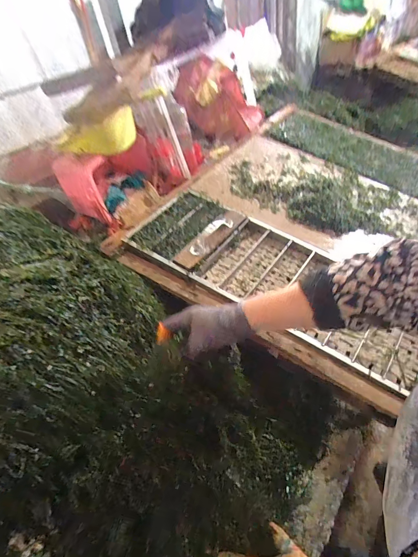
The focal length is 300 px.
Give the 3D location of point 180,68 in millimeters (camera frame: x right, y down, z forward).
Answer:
(-66, -636, 1161)

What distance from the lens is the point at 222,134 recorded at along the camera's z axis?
49.45 inches

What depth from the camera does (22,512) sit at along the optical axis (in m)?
0.51

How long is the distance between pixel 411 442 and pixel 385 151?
3.805 ft

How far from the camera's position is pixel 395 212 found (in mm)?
818

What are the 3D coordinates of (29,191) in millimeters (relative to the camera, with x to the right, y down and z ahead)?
(-502, -221, 1040)

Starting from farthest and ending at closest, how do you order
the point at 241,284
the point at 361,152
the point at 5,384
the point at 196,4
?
the point at 361,152, the point at 196,4, the point at 241,284, the point at 5,384

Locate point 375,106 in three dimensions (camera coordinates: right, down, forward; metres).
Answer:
(1.057, -1.024, 1.992)

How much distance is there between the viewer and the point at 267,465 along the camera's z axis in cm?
47.3

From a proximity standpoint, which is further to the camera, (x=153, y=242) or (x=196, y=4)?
(x=196, y=4)

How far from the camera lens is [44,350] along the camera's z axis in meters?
0.50

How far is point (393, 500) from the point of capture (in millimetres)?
234

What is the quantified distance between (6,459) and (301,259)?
26.80 inches

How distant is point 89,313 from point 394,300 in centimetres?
50.1

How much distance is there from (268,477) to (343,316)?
0.33m

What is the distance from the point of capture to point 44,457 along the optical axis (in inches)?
17.94

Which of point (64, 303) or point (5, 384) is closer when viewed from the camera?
point (5, 384)

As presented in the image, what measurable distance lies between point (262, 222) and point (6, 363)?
1.989 ft

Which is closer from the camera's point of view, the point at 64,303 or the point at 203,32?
the point at 64,303

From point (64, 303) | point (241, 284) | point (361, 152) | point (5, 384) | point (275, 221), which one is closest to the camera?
point (5, 384)

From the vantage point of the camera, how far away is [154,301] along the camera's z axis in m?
0.66

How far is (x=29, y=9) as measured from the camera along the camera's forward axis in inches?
43.97

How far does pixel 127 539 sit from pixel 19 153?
40.96 inches
